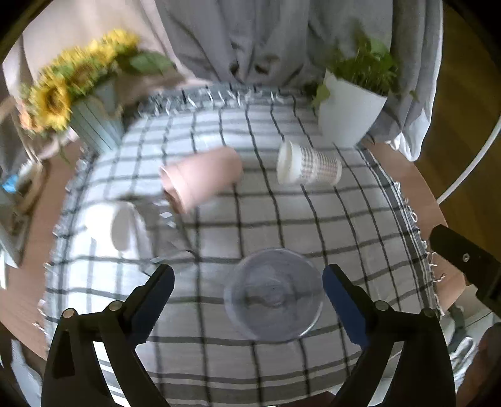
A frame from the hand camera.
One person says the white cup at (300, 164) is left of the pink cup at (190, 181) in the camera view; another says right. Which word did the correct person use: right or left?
right
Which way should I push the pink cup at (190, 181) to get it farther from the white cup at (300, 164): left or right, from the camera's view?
left
